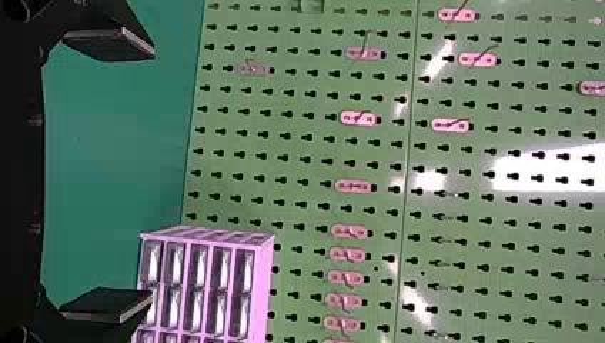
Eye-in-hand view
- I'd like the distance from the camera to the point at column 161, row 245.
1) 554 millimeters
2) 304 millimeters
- 1
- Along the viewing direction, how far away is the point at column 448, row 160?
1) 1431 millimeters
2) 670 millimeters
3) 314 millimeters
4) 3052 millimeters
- 2
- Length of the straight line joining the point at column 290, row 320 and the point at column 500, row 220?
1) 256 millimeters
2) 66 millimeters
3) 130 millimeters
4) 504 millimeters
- 4
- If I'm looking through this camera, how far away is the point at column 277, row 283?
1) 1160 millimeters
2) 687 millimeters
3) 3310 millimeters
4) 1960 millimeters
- 2
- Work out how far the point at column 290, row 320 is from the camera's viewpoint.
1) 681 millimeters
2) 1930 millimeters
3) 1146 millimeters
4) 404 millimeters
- 1
